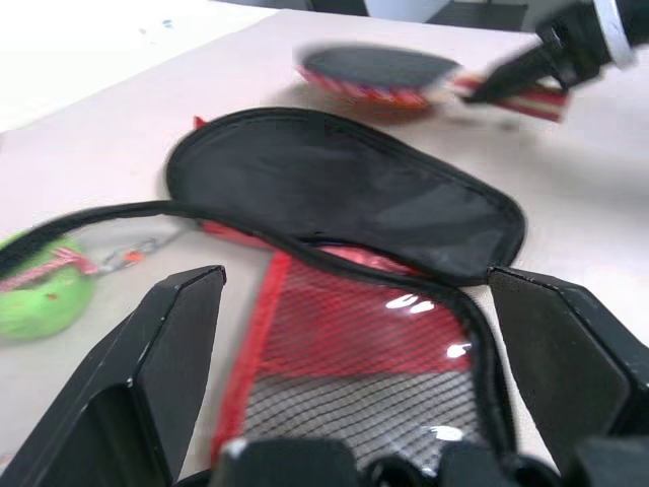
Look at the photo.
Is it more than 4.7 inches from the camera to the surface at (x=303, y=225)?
Yes.
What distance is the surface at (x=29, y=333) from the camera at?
8 inches.
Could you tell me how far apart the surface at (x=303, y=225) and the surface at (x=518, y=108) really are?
9 inches.
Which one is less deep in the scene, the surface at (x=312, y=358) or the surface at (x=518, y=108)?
The surface at (x=312, y=358).
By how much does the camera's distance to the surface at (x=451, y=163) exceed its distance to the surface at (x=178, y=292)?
10 inches.
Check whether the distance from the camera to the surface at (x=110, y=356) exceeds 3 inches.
No.
